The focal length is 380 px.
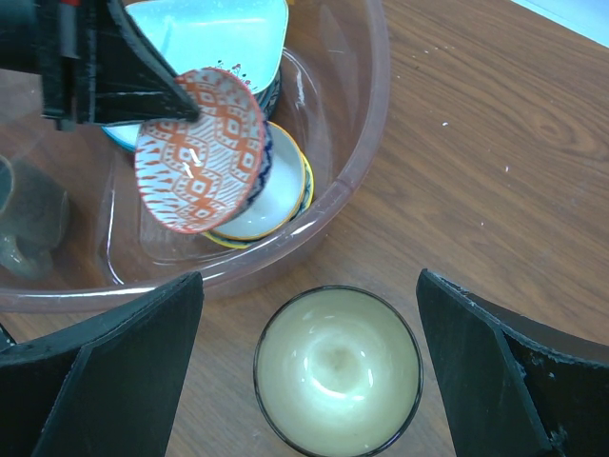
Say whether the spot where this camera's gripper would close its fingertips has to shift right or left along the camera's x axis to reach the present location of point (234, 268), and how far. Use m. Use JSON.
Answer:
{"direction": "left", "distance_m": 0.044}

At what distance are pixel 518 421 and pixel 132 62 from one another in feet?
0.90

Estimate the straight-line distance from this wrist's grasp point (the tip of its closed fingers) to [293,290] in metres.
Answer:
0.23

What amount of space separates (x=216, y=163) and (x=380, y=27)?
164 millimetres

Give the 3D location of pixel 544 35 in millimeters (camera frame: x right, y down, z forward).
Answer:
(298, -255, 474)

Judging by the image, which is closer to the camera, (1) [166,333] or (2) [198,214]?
(1) [166,333]

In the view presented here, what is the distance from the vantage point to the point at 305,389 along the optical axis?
32.6 cm

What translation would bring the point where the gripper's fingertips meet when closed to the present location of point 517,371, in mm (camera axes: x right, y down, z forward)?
(44, 11, -72)

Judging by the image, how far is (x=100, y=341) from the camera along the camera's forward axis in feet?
0.26

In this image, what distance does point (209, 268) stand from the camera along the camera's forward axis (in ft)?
0.72

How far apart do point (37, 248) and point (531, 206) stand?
50.2 cm

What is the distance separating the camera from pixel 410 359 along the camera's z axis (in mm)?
297

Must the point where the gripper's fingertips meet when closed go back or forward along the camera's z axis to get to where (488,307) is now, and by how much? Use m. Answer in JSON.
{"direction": "back", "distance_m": 0.047}

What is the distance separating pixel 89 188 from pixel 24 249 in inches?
4.29

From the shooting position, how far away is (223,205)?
29.0 cm

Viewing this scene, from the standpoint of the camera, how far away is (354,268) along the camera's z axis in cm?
38.1

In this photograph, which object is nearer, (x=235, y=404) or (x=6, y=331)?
(x=235, y=404)

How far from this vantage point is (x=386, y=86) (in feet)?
0.85

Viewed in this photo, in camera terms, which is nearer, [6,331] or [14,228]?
[14,228]

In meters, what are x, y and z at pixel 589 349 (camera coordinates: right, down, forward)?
(0.054, 0.022, 0.071)

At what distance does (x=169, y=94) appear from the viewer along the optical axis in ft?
0.88

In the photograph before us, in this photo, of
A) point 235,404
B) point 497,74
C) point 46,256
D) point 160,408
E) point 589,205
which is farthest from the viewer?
point 497,74

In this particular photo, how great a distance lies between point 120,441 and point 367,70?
0.906ft

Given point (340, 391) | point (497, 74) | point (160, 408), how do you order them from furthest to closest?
point (497, 74)
point (340, 391)
point (160, 408)

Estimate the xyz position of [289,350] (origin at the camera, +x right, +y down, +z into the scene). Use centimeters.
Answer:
(-1.9, 10.1, 32.5)

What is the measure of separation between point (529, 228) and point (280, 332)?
0.28 meters

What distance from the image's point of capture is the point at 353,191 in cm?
23.6
